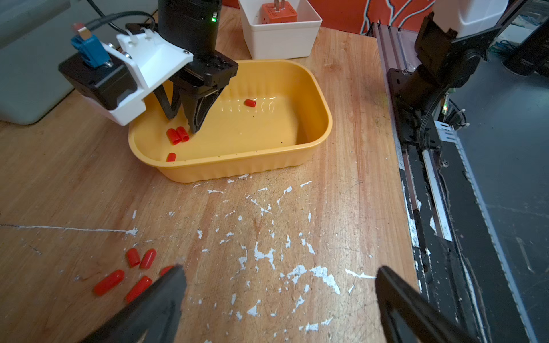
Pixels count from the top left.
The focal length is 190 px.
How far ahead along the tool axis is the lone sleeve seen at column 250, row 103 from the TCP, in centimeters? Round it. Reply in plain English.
The lone sleeve seen at column 250, row 103 is 28 cm ahead.
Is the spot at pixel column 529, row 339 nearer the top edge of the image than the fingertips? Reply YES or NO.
NO.
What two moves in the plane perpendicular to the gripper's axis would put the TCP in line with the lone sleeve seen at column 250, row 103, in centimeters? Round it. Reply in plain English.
Shift 5 cm left and 3 cm up.
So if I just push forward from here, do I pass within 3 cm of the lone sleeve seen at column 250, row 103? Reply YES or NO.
NO
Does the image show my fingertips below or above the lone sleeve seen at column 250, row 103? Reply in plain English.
The fingertips appear below the lone sleeve seen at column 250, row 103 in the image.
